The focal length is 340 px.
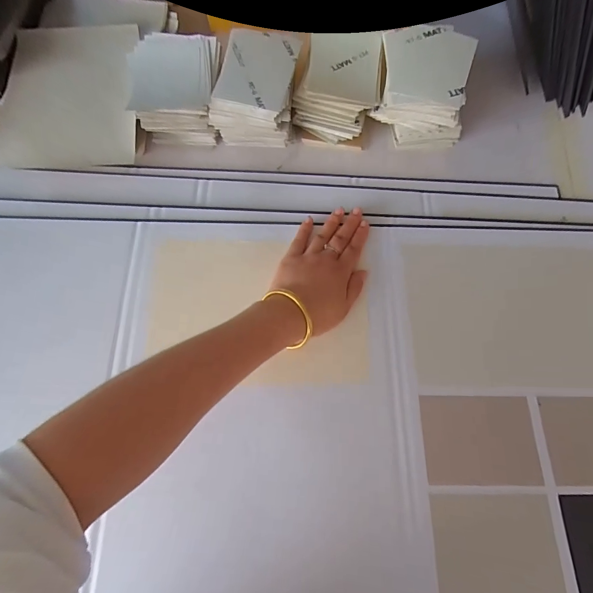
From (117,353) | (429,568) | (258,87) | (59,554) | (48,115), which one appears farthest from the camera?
(48,115)

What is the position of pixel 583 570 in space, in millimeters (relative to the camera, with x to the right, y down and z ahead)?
(248, 237, 296)

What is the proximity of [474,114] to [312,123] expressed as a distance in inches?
9.33

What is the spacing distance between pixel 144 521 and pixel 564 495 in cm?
38.2

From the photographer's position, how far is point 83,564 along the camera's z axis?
193 millimetres

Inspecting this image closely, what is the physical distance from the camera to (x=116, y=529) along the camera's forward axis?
0.297 m

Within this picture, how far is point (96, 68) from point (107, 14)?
0.118 m

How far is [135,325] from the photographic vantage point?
1.183ft

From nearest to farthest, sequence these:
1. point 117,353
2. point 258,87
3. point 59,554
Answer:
1. point 59,554
2. point 117,353
3. point 258,87

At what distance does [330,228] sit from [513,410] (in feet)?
1.055

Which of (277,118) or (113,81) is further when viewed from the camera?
(113,81)

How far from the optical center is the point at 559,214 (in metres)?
0.431

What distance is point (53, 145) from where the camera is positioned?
42.8cm

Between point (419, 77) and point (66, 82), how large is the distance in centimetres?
45.4

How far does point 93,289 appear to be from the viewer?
672 millimetres

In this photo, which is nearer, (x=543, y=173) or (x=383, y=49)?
(x=383, y=49)

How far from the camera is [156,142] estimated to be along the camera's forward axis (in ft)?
1.481

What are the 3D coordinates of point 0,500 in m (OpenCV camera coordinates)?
(-0.143, 0.099, 0.166)

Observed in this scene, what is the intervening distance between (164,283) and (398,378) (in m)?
0.257

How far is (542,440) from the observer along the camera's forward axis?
330 mm

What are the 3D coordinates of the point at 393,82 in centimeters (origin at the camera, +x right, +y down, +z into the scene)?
(11.1, -24.5, 39.1)

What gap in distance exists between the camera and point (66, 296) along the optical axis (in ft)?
2.054

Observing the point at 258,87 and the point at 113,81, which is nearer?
the point at 258,87
